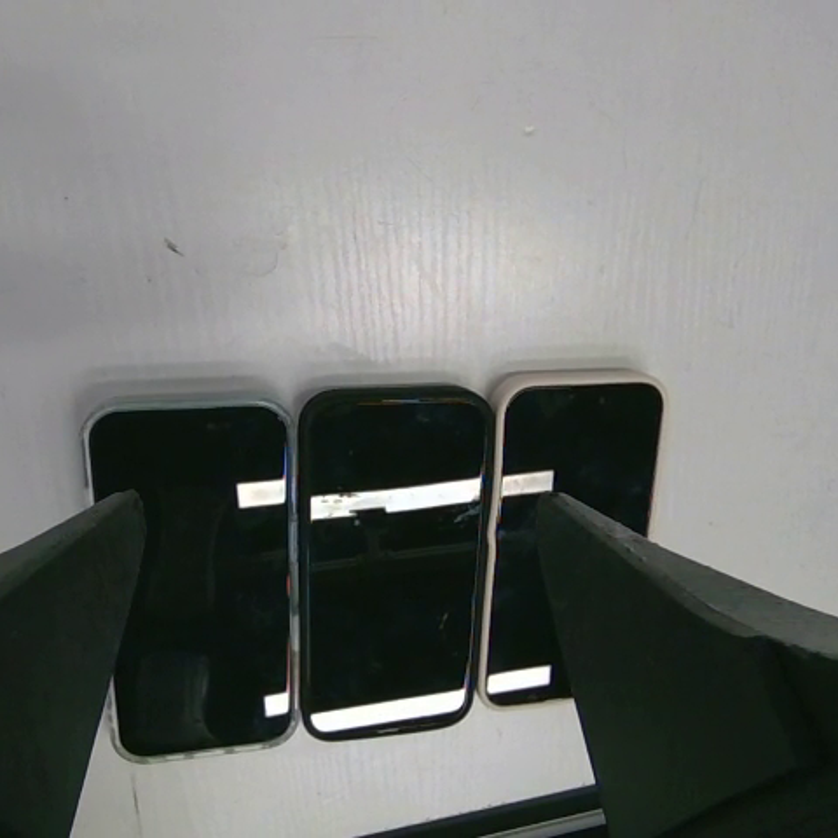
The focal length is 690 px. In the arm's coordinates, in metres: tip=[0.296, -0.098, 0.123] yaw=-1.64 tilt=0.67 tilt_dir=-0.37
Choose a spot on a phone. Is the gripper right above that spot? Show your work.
Phone: at (395, 461)
Going straight down, the gripper lands at: (279, 408)
Gap right in the picture ≈ 0.044 m
Gap up in the picture ≈ -0.022 m
Picture right, in the arm's axes = (cos(yaw), sin(yaw)) = (cos(-1.64), sin(-1.64)) = (-0.069, -0.998)
Picture up, in the arm's axes = (-sin(yaw), cos(yaw)) = (0.998, -0.069)
Move = gap right × picture right + gap up × picture up = 0.044 × (-0.069, -0.998) + (-0.022) × (0.998, -0.069) = (-0.025, -0.042) m
Goal = tip + move = (0.296, -0.098) + (-0.025, -0.042) = (0.271, -0.140) m
Distance to move = √((-0.025)² + (-0.042)²) = 0.049 m
Lined up (within 0.02 m)? 0.049 ≥ 0.02, so no
